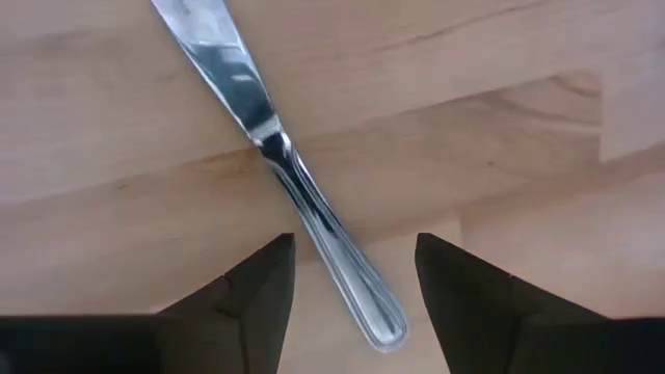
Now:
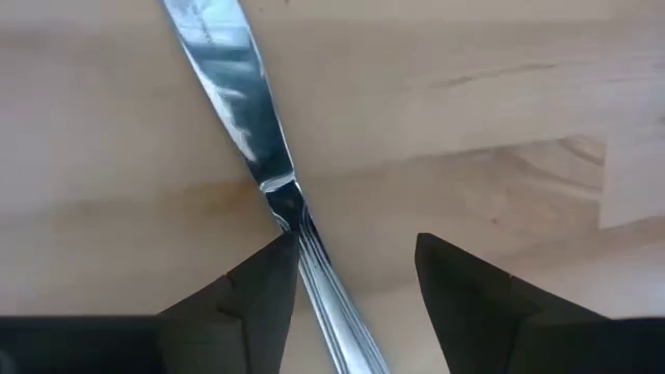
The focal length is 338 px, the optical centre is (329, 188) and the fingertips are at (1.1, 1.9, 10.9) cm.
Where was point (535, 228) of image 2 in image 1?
[531, 166]
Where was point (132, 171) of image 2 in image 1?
[151, 151]
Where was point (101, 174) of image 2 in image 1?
[126, 156]
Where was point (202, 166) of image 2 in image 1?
[208, 140]
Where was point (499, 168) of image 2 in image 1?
[489, 113]
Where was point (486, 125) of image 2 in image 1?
[472, 72]
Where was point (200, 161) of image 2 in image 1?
[205, 136]
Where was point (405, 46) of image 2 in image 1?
[383, 7]
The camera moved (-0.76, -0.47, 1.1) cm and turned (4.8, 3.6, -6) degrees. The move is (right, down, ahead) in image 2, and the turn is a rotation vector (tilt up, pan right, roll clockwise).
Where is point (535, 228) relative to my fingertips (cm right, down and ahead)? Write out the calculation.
Same point in image 1: (531, 166)
Lens distortion: small
Corrected for the turn = (531, 166) rotated by (-4.8, -3.6, 6) degrees = (503, 214)
Shift in x = 503 - 535 = -32 px
Pixels from centre = 503 - 329 = 174 px
Depth = (focal length * move right - pixels from centre * move ahead) / shift = (338 * (-0.76) - 174 * 1.1) / (-32) = (-256.88 - 191.4) / (-32) = -448.28 / (-32) = 14.0 cm
Right of the camera = (x - centre x) * depth / focal length = (535 - 329) * 14.0 / 338 = 8.5 cm
Down from the camera = (y - centre y) * depth / focal length = (228 - 188) * 14.0 / 338 = 1.7 cm
From the fingertips = (right, down, depth) - fingertips = (8.5, 1.7, 14.0) - (1.1, 1.9, 10.9) = (7.4, -0.2, 3.1) cm
Between the fingers? no
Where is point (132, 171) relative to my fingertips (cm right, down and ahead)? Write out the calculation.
Same point in image 1: (151, 151)
Lens distortion: small, but the parallax is too slight for a reliable depth
Estimated depth ≈ 9.4 cm
Right of the camera = (x - centre x) * depth / focal length = (132 - 329) * 9.4 / 338 = -5.5 cm
Down from the camera = (y - centre y) * depth / focal length = (171 - 188) * 9.4 / 338 = -0.5 cm
From the fingertips = (right, down, depth) - fingertips = (-5.5, -0.5, 9.4) - (1.1, 1.9, 10.9) = (-6.6, -2.4, -1.5) cm
Between the fingers? no
